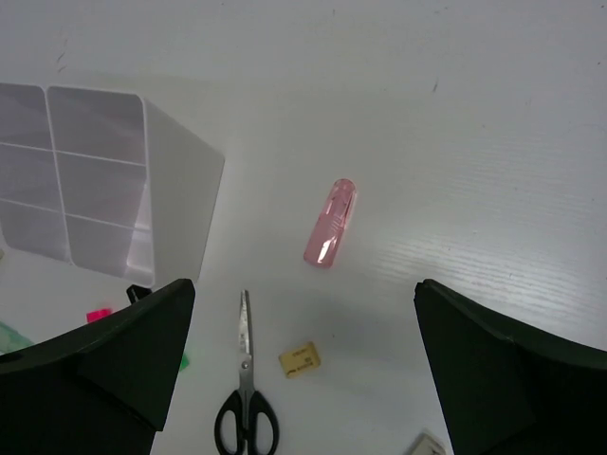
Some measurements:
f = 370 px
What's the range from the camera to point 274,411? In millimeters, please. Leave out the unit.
346

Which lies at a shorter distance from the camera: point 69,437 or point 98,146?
point 69,437

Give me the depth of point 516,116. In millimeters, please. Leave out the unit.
315

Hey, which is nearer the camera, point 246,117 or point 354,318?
point 354,318

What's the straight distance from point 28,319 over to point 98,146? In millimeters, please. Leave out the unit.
254

